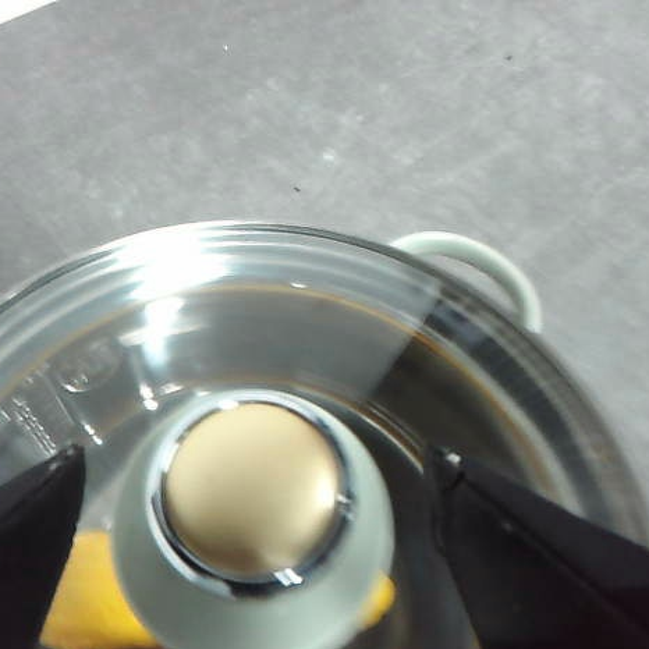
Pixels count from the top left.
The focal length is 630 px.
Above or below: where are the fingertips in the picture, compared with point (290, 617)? above
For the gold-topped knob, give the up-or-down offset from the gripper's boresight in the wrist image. 0.008 m down
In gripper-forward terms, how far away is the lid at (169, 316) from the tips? 0.119 m
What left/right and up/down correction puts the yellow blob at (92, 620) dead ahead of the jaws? 0.057 m to the left; 0.101 m down
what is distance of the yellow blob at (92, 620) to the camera 0.224 m
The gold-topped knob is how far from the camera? 0.141 m
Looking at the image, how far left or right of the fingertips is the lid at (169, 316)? 0.034 m to the left
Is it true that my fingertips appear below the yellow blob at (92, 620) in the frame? no
